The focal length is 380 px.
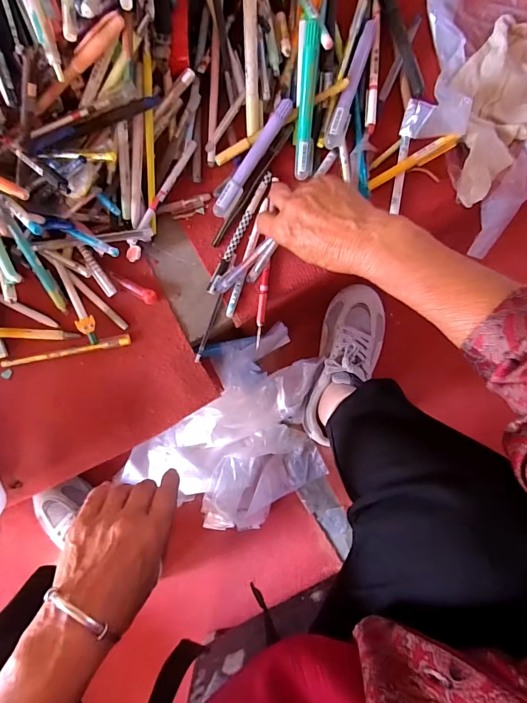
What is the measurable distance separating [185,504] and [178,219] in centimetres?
45.7

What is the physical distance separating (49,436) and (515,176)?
0.62 meters

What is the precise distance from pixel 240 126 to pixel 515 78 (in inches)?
11.53

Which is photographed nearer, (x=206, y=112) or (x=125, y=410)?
(x=206, y=112)

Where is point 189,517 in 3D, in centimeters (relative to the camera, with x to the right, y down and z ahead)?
(-12.5, 28.2, 64.0)

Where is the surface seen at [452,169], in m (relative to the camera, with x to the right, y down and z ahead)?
(0.207, -0.198, 0.425)

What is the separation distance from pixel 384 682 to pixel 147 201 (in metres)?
0.43

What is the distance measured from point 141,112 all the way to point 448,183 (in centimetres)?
32.8

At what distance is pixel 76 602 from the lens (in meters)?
0.25

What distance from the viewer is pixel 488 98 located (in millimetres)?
416

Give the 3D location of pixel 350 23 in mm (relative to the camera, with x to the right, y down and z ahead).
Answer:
(89, -333, 399)

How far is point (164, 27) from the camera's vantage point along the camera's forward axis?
0.33 metres

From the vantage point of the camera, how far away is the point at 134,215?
1.326ft

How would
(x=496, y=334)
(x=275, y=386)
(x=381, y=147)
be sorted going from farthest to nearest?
1. (x=275, y=386)
2. (x=381, y=147)
3. (x=496, y=334)

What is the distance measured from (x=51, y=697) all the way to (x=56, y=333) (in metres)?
0.33

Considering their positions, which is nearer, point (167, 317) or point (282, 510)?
point (167, 317)

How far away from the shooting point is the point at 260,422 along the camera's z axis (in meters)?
0.58

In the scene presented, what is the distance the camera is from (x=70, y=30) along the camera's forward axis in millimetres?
288

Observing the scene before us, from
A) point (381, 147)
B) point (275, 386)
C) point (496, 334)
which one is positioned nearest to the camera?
point (496, 334)

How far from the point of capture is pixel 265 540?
2.119 feet

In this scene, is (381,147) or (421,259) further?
(381,147)

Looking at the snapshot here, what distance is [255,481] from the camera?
61.5 cm

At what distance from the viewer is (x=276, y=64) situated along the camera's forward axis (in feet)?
1.26
